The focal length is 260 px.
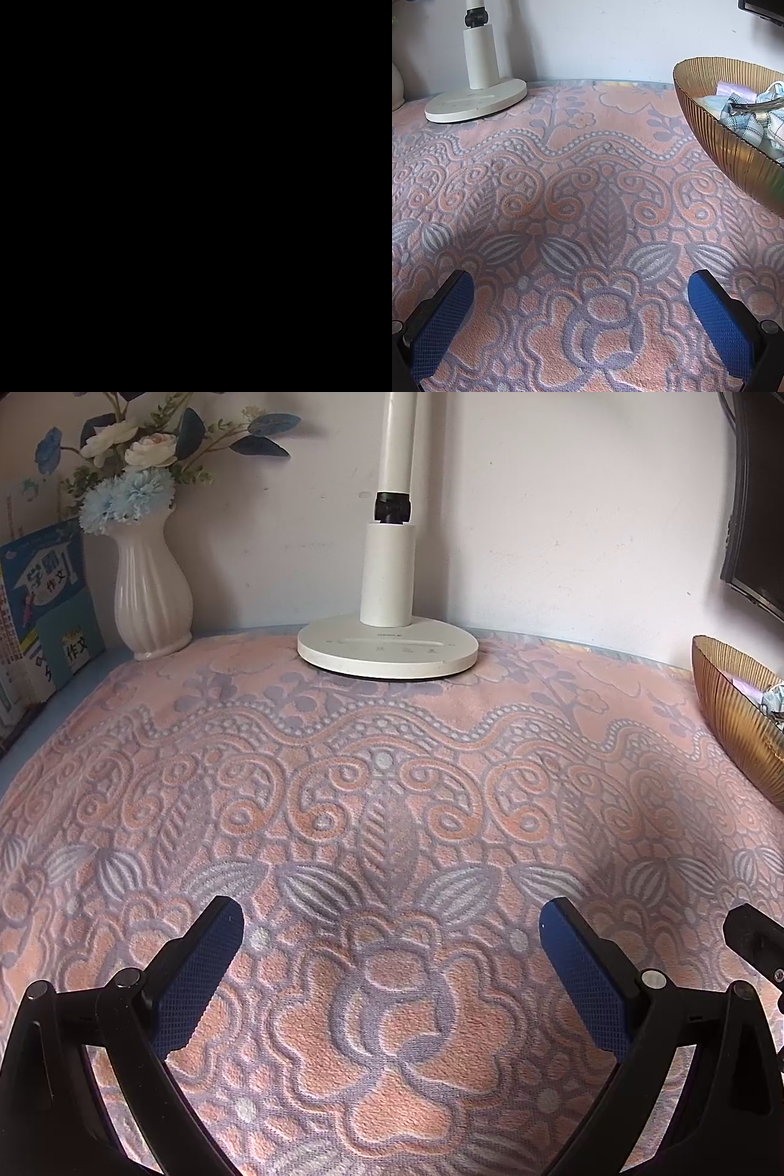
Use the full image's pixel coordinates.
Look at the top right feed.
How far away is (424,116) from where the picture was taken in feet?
1.043

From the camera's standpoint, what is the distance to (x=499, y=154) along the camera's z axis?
0.774 ft

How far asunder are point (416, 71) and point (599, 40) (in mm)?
377

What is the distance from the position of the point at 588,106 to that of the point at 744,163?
212 millimetres

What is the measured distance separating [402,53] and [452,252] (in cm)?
49.0

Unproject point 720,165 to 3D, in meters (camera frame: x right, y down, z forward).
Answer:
(0.097, -0.022, 0.167)

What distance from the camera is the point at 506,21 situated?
13.36 inches

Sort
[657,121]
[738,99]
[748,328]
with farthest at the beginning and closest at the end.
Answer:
[657,121] → [738,99] → [748,328]

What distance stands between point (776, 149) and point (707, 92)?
0.474ft

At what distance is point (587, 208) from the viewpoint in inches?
7.37

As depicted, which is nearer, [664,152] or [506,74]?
[664,152]

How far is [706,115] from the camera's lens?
5.66 inches

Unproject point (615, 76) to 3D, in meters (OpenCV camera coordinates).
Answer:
(0.048, -0.204, 0.403)

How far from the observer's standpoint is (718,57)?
0.254m

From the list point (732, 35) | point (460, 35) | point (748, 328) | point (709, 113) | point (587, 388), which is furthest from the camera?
point (460, 35)

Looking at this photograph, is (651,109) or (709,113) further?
(651,109)

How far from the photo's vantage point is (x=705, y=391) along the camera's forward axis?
3.63 inches

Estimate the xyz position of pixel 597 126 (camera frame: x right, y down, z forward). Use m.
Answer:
(0.010, -0.074, 0.265)

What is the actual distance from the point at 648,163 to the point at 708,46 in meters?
0.289

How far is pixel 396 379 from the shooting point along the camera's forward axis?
37mm

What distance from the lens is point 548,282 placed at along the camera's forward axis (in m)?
0.146

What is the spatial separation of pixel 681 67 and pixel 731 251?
7.02 inches
